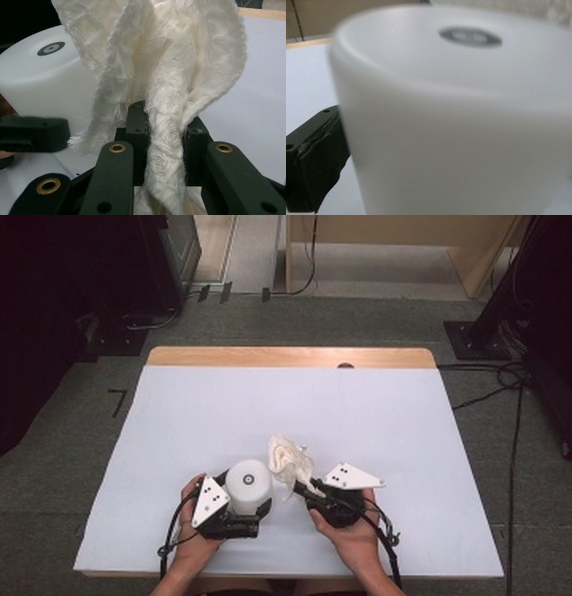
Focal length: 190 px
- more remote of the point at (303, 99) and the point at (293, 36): The point at (293, 36)
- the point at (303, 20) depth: 129cm
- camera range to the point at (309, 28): 134cm
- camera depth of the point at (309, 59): 31cm
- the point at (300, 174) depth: 6cm
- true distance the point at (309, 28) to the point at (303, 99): 142cm
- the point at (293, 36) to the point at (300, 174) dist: 163cm
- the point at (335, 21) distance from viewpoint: 140cm
